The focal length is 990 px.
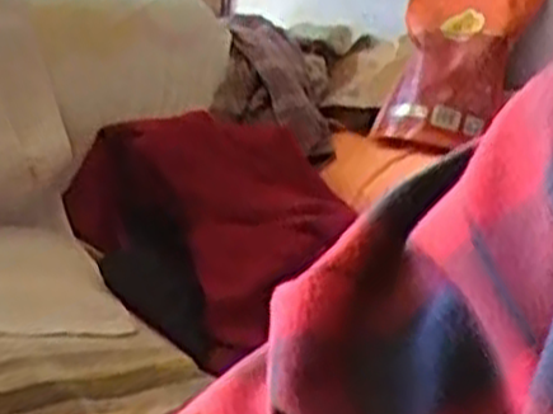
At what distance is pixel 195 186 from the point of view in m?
1.204

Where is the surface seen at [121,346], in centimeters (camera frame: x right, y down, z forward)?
(-15.7, 14.1, 101.2)

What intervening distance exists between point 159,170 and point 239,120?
158mm

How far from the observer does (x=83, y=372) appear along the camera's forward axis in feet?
3.118

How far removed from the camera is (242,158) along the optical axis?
1284 mm

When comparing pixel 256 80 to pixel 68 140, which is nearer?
pixel 68 140

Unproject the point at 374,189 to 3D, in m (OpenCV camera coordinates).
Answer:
(0.123, -0.022, 1.246)

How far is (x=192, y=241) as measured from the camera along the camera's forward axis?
1.173 meters

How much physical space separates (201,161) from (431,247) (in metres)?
0.948

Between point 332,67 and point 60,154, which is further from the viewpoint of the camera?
point 332,67

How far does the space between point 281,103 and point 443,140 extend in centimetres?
21.9

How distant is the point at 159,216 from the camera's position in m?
1.172

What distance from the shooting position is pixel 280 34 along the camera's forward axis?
1505 millimetres

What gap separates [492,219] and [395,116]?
1042mm

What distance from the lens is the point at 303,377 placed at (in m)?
0.278

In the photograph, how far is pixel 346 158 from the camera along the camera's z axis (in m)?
1.304

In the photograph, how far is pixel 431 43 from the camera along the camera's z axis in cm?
130.0

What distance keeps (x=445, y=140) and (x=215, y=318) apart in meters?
0.374

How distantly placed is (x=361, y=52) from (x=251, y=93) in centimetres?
28.6

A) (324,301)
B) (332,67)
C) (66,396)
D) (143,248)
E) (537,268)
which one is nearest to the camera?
(537,268)

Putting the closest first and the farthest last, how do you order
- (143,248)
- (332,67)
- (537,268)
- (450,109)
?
(537,268)
(143,248)
(450,109)
(332,67)

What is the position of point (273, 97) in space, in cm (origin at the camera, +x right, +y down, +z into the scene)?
(-0.3, -14.5, 130.8)
